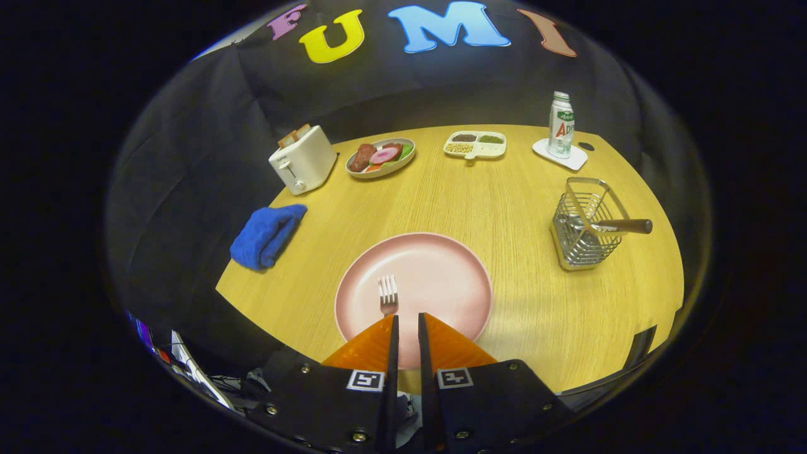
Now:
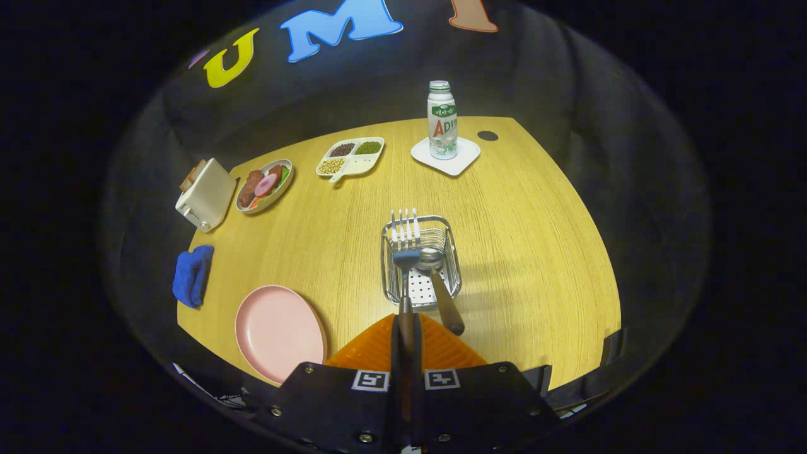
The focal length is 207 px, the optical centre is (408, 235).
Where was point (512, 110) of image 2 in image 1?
[598, 128]
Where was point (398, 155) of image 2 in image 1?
[519, 149]
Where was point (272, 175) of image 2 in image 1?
[390, 149]
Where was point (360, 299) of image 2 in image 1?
[519, 260]
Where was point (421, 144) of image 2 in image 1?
[540, 143]
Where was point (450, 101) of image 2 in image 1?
[570, 109]
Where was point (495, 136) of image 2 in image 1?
[592, 147]
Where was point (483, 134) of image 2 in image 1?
[583, 145]
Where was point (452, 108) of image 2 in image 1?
[572, 115]
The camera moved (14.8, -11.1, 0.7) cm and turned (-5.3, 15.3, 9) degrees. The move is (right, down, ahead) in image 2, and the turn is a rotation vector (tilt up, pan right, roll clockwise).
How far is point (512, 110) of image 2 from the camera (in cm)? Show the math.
Same point in image 1: (598, 128)
Lens distortion: too large to triangulate
Depth by eye ≈ 49.5 cm
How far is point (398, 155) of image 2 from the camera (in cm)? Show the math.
Same point in image 1: (519, 149)
Lens distortion: too large to triangulate
Depth by eye ≈ 46.0 cm
